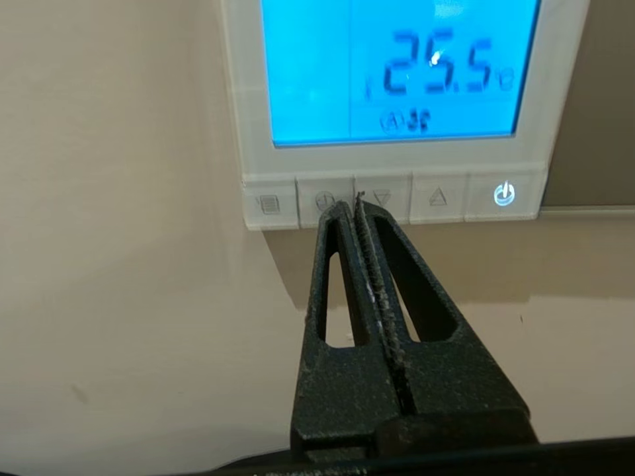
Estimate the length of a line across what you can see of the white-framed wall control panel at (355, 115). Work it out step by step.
Real size ≈ 8.0 cm
Endpoints: (237, 115), (560, 115)
Size in the image = 560 - 237 = 323 px
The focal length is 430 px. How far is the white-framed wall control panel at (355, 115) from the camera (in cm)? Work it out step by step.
Depth = focal length * real size / size in the image = 430 * 8.0 / 323 = 10.7 cm
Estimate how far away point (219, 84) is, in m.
0.117
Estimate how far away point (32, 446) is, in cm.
19.7
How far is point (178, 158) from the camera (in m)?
0.128
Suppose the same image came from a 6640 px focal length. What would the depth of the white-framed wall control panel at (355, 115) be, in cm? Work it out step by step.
Depth = focal length * real size / size in the image = 6640 * 8.0 / 323 = 164.5 cm
